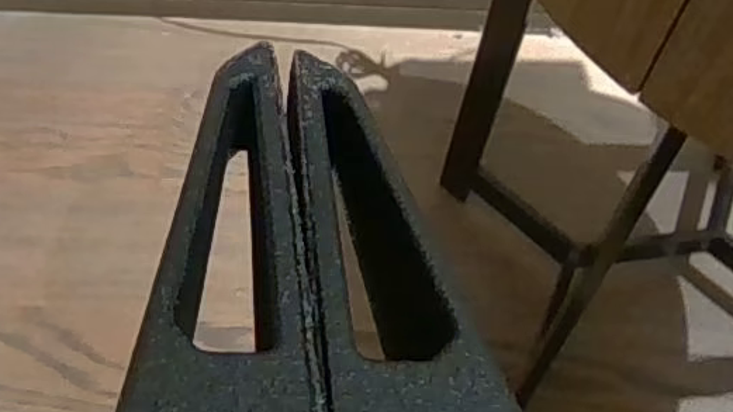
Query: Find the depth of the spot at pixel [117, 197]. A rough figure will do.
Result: The z-distance from the camera to the spot at pixel [117, 197] is 87cm.
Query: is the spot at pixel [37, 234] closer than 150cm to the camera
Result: yes
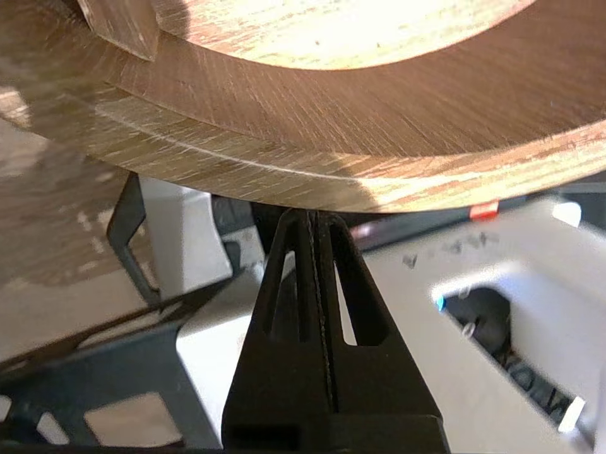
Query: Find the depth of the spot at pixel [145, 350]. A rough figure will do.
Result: The z-distance from the camera to the spot at pixel [145, 350] is 26cm.
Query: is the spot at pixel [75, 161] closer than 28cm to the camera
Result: no
